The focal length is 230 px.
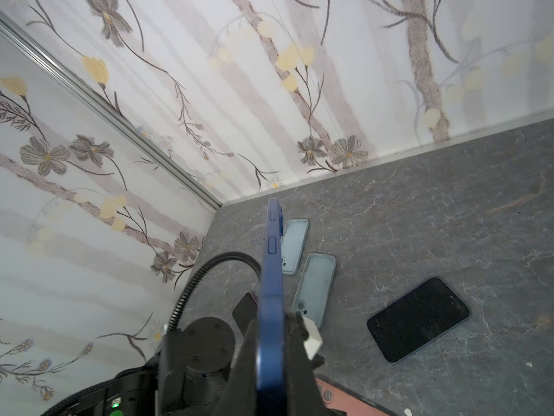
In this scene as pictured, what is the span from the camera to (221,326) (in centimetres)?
26.6

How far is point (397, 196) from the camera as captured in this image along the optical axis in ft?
1.780

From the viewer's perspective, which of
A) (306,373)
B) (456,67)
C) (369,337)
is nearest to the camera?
(306,373)

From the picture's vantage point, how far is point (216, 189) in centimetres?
95.7

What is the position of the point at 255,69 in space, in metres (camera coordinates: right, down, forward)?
(-0.053, -0.311, 0.554)

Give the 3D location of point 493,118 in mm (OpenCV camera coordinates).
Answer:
(470, -182, 513)

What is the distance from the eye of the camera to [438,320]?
0.380 meters

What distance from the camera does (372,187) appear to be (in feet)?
1.945

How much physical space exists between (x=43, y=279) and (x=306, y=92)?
0.784 meters

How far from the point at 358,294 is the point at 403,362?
0.403 ft

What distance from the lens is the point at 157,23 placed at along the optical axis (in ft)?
1.682

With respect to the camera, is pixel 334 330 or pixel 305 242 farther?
pixel 305 242

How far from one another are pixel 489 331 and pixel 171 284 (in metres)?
0.840

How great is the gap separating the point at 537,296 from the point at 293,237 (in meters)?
0.449

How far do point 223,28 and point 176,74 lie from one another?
18.5cm

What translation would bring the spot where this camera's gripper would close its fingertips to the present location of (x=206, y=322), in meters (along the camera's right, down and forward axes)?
(-0.076, 0.073, 0.170)

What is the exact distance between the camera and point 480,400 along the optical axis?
0.319 m

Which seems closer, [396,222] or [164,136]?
[396,222]

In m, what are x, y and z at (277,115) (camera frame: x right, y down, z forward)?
(0.003, -0.239, 0.637)

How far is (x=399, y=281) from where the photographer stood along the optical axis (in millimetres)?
449

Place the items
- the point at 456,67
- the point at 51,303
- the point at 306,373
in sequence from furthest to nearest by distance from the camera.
the point at 51,303 → the point at 456,67 → the point at 306,373

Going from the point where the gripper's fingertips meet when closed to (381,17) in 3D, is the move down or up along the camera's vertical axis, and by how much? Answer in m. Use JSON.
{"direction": "up", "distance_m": 0.380}

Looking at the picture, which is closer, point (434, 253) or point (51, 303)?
point (434, 253)

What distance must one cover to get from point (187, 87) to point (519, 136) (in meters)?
0.754

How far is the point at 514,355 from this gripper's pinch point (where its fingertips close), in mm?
411

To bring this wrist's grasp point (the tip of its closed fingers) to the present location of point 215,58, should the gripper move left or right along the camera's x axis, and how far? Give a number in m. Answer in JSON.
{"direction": "left", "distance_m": 0.146}

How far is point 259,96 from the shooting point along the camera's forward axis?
1.991ft
